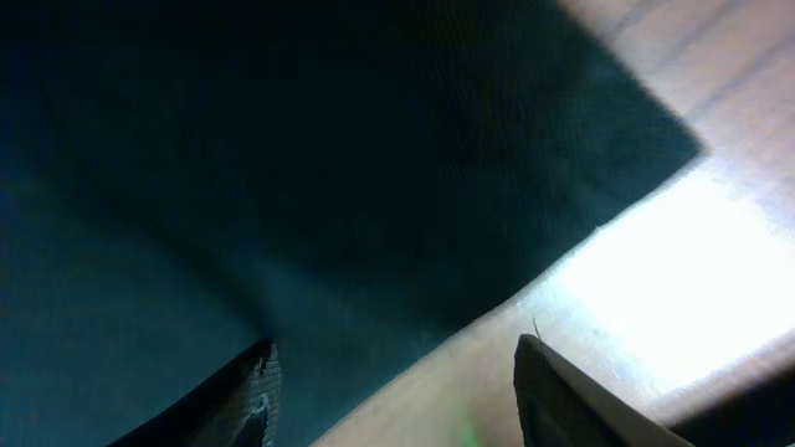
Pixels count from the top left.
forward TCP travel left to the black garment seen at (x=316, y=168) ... 0.6 inches
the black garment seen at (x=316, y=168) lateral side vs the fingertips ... left
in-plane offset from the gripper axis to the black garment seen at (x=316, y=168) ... left by 0.7 inches; up by 1.8 inches
